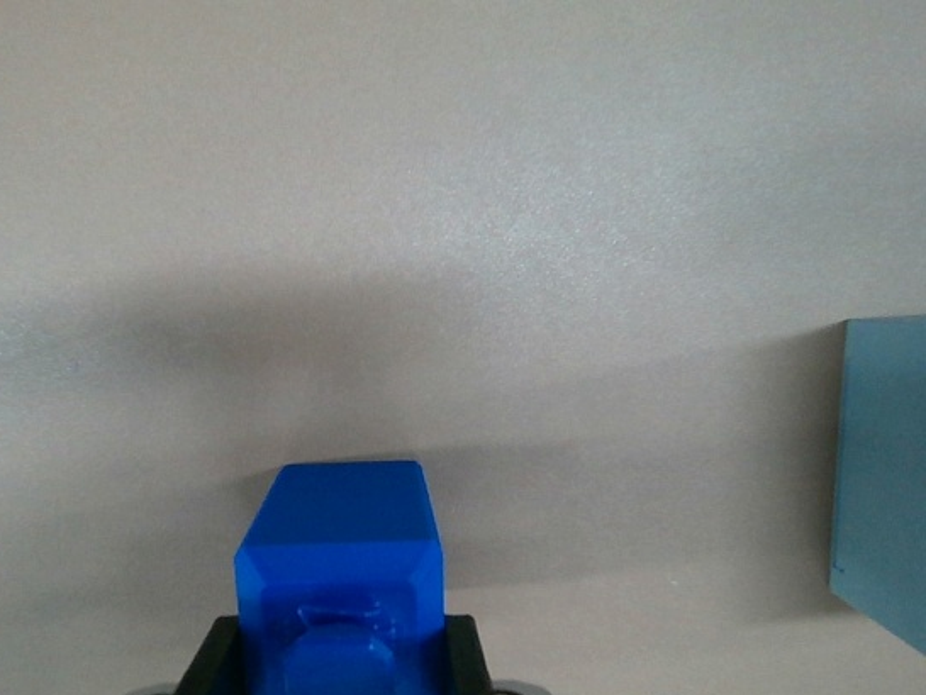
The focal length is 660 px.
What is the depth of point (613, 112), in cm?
19.0
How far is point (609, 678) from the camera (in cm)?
22.3
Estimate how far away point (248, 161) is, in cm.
19.3
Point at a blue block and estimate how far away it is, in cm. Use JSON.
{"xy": [340, 558], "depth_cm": 14.1}
